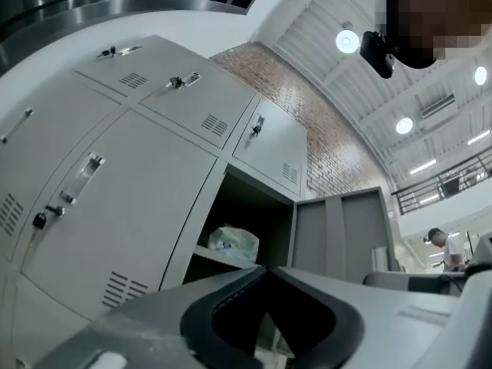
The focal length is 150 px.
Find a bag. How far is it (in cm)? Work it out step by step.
Location: (234, 244)
Endpoints: (210, 234), (257, 249)
Span in the image = √((257 - 210)² + (249 - 234)²) = 49 px
Real span ≈ 13.5 cm
Distance = focal length × real span / span in the image = 150 × 13.5 / 49 = 41.3 cm
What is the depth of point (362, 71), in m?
2.601
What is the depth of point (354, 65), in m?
2.560
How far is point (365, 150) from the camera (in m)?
3.148
